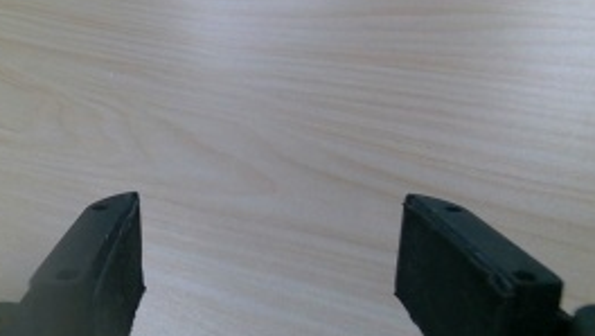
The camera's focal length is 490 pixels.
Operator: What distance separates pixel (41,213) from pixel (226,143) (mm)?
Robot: The distance is about 81 mm.
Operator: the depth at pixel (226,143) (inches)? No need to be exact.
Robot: Its depth is about 8 in.
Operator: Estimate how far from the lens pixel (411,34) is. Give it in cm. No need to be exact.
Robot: Roughly 24 cm.
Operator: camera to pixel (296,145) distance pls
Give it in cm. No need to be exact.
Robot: About 20 cm.
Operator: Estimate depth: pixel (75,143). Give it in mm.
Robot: The camera is 209 mm from pixel (75,143).
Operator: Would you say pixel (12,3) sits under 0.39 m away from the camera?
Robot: Yes.
